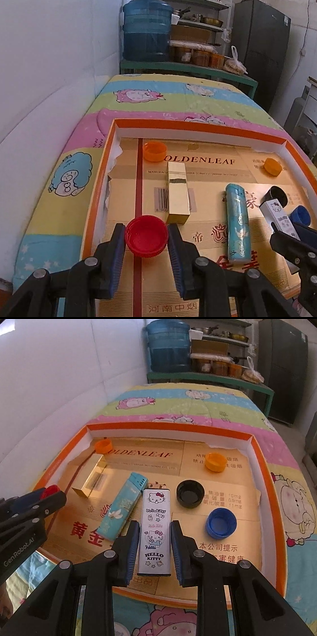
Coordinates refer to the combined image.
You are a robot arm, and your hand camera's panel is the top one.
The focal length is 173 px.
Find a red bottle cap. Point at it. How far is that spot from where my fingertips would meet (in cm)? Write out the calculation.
Where the fingertips would meet: at (147, 228), depth: about 13.1 cm
Red bottle cap: at (146, 236), depth: about 11.9 cm
Ahead = object depth - fingertip depth = 11.9 - 13.1 = -1.2 cm
Right of the fingertips: about 0.0 cm
Down from the fingertips: about 0.3 cm
Straight-line distance = sqrt(ahead^2 + right^2 + down^2) = sqrt((-1.2)^2 + 0.0^2 + 0.3^2) = 1.2 cm
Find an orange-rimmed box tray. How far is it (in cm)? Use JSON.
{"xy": [194, 122], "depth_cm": 22.6}
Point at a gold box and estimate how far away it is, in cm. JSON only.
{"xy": [178, 196], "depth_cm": 15.0}
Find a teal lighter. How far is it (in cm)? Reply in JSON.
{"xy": [236, 224], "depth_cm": 14.0}
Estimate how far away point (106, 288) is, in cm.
6.2
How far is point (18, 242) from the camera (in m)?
0.132
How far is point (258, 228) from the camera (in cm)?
15.0
